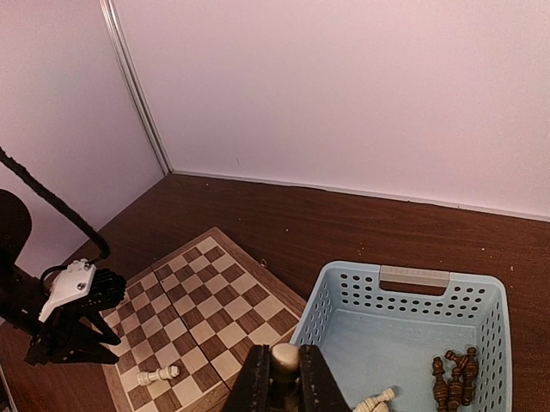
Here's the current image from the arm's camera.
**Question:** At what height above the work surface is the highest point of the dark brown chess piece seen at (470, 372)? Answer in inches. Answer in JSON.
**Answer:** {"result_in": 0.7}

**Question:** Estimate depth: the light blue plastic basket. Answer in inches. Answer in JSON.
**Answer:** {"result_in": 12.3}

